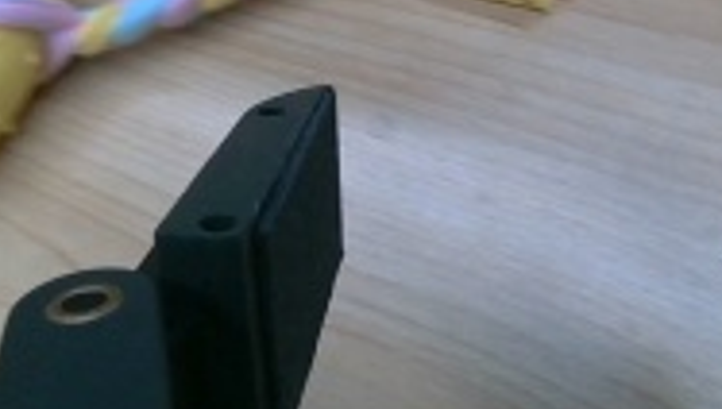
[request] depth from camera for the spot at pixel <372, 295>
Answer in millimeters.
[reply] Its depth is about 136 mm.
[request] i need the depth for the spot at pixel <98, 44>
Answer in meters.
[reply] 0.154 m or so.
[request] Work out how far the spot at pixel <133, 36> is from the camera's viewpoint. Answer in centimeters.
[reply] I'd estimate 15.5 cm.
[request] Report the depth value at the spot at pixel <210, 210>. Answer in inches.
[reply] It's 3.0 in away.
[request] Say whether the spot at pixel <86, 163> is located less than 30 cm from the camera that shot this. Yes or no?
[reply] yes
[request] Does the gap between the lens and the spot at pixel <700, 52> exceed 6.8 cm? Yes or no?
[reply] yes
